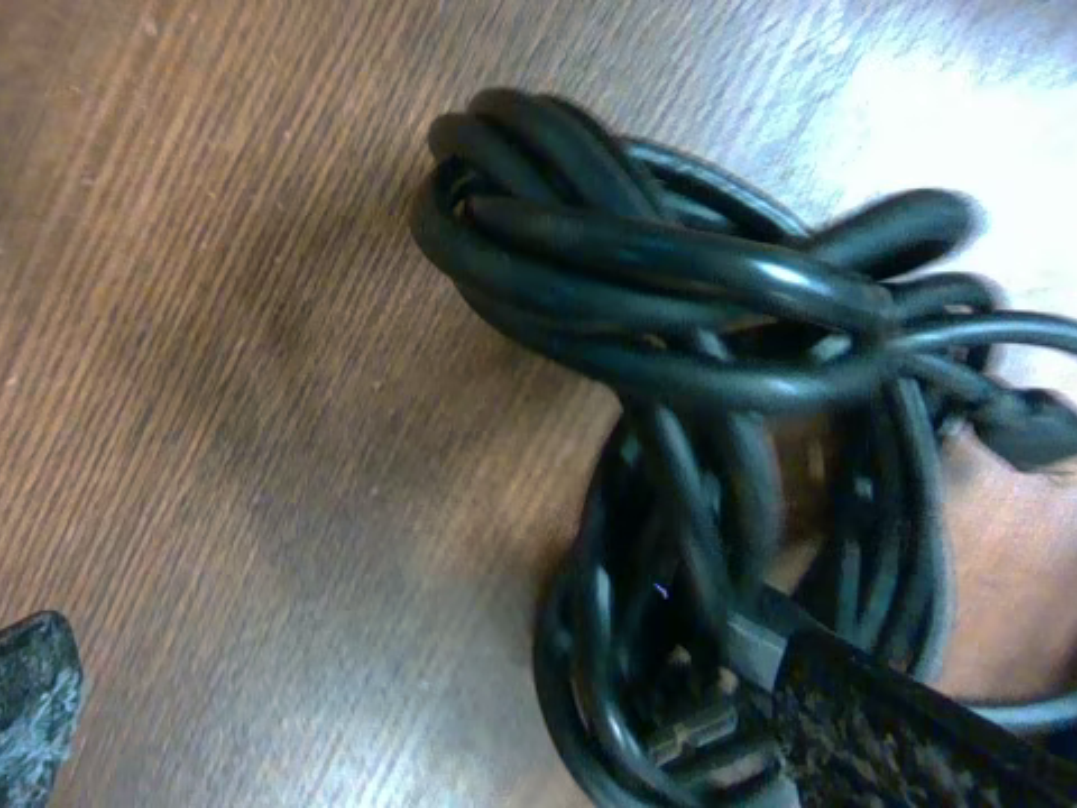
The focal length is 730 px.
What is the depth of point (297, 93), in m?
0.131
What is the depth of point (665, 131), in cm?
14.1
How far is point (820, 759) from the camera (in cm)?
8.8
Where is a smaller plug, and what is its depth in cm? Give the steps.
Location: (1035, 429)
Opposite edges: (1022, 471), (1072, 404)
Apparent size = sqrt((1072 - 1022)^2 + (471 - 404)^2) = 84 px
Real size: about 1.6 cm
Depth = focal length * real size / apparent size = 730 * 1.6 / 84 = 13.9 cm
